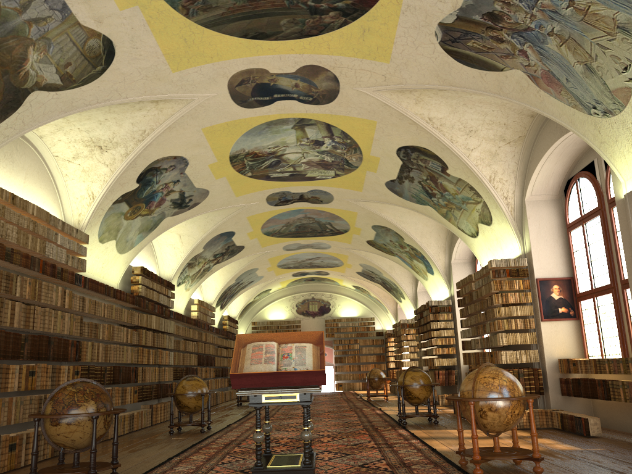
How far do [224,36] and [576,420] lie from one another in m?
9.89

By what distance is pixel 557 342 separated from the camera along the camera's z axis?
12481 mm

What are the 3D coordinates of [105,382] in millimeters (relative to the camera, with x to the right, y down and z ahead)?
(-5343, 3407, 13871)

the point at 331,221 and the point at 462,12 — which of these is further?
the point at 331,221

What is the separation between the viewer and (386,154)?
14.8 meters

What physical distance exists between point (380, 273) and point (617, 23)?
2264 cm

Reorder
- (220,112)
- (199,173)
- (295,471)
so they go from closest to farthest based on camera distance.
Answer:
(295,471)
(220,112)
(199,173)

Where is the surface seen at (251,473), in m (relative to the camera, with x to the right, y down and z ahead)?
(-0.92, 3.23, 7.84)

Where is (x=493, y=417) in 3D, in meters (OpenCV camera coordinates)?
(2.36, 2.26, 7.29)

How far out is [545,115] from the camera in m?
9.65

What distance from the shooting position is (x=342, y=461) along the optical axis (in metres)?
8.54

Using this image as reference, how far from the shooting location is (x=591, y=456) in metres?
8.27

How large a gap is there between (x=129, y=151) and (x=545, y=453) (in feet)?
34.5

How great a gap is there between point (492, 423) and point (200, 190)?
11.7 meters

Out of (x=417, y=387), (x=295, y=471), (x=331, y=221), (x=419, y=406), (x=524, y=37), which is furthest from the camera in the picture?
(x=331, y=221)

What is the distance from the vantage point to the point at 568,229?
12803 mm

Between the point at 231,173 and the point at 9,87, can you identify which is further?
the point at 231,173

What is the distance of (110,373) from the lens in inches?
559

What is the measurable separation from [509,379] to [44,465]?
25.9 feet

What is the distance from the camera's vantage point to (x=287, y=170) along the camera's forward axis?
665 inches

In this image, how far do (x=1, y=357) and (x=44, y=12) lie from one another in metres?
5.69

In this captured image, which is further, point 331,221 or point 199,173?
point 331,221

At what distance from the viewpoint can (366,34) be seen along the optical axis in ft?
32.5
